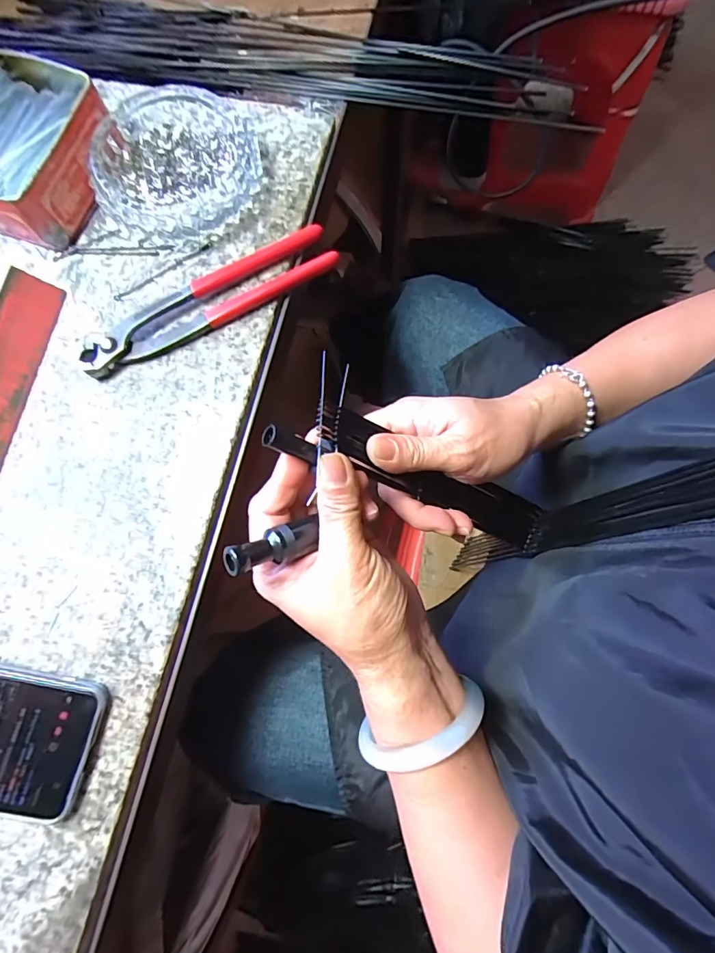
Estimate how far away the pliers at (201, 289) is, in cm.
33.1
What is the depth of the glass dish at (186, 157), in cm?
34.4
